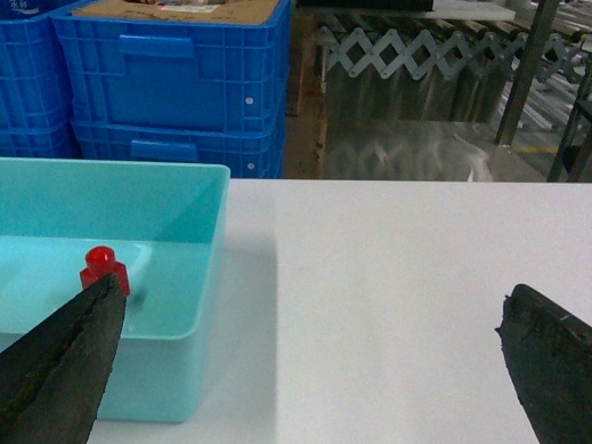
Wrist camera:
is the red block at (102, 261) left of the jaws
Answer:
yes
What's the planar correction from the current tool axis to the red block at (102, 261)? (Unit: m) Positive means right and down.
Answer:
(-0.157, 0.185)
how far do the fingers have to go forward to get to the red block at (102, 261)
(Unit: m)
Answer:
0.243
